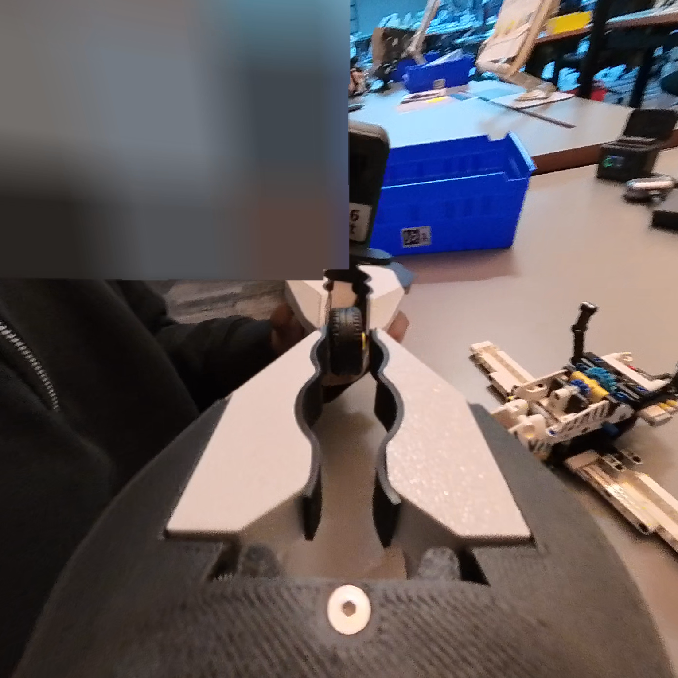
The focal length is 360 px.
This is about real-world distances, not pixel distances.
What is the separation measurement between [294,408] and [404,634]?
5.5 cm

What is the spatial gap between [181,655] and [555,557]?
0.190 ft

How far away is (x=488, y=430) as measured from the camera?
0.083 m

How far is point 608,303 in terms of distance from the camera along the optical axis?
375 mm

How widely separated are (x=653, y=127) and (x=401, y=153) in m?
0.401

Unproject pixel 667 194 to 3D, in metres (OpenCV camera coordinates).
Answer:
(0.481, -0.207, 0.518)

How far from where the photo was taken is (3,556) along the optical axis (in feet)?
0.496

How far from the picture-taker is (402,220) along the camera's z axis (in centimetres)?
50.7

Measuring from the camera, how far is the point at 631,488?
219 mm

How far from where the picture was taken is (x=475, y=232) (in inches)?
19.68

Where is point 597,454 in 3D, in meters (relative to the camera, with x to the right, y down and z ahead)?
(0.181, 0.081, 0.236)

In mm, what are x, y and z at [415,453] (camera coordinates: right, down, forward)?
(17, 26, 77)

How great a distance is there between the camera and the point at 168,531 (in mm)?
63

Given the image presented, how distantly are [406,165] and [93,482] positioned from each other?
0.643 metres

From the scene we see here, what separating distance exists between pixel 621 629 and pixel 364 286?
0.167 metres

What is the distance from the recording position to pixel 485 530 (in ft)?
0.199

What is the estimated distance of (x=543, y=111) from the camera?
988 millimetres

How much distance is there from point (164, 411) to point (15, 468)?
0.368 feet
